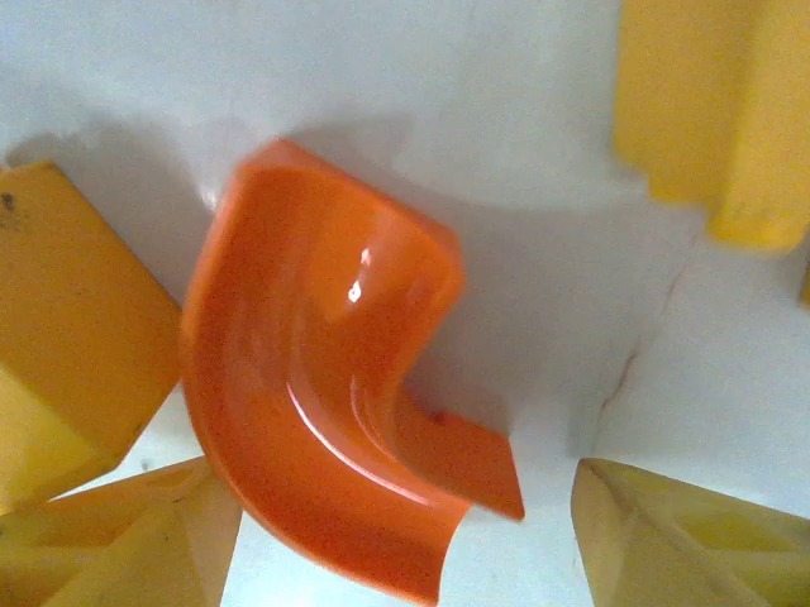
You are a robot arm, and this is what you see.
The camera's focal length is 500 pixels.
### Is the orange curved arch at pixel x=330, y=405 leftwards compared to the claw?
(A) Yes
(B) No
(A)

